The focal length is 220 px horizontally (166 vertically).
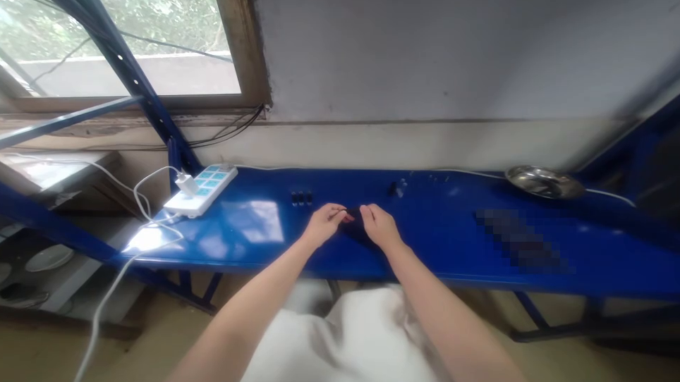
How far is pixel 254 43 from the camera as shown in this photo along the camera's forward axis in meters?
0.42

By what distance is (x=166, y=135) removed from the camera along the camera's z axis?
53.8 cm

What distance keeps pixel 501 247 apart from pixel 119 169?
1.13 m

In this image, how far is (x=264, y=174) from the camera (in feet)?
2.12

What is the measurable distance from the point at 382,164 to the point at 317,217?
32.9cm

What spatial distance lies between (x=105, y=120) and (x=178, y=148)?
26.4 centimetres

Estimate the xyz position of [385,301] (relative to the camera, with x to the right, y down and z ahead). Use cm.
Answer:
(6.7, 23.0, 37.3)

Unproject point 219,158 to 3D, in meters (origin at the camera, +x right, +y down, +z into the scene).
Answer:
(-0.384, -0.138, 0.648)

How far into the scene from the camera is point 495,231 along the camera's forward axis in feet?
1.79

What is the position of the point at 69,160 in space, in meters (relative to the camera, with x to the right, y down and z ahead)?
(-0.806, -0.120, 0.531)

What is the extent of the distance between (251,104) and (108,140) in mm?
499

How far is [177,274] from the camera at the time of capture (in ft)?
2.07

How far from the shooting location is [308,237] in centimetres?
38.9

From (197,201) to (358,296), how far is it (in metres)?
0.43

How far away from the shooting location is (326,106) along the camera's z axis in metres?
0.56

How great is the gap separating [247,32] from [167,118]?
1.111ft

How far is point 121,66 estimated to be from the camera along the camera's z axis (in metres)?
0.40

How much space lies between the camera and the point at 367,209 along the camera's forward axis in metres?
0.44
